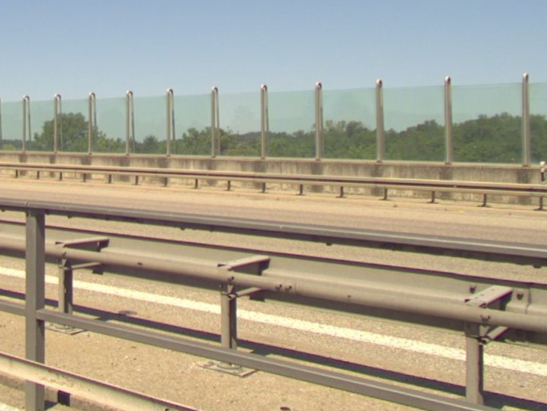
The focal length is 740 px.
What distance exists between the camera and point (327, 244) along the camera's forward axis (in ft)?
40.7

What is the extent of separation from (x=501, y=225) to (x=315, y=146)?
8.25m

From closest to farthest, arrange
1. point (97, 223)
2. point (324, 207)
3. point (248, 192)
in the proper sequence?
point (97, 223) → point (324, 207) → point (248, 192)

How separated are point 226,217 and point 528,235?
584 centimetres

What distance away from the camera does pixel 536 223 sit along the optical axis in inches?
760

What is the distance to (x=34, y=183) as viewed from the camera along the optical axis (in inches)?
1163

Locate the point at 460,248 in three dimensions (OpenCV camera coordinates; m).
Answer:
(2.82, 0.60, 12.92)

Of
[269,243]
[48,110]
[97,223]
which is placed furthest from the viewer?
[48,110]

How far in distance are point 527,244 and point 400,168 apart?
403 inches

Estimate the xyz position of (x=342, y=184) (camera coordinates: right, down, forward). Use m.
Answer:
(1.98, -0.65, 23.65)

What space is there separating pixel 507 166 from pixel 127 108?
44.4 feet

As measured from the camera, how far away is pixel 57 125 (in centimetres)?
3077

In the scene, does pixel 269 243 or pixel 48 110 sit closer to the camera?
pixel 269 243

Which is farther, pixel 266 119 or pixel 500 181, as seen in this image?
pixel 266 119

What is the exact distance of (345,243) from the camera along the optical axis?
496 inches

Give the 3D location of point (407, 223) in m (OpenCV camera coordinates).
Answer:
(2.77, 0.33, 17.42)

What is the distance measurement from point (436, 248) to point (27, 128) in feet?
77.3

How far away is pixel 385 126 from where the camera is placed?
24363 mm

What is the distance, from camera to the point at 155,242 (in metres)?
11.6

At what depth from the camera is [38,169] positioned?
29648 mm

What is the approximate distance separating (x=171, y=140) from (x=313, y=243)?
16.4 m

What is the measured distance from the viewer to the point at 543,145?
73.5 feet
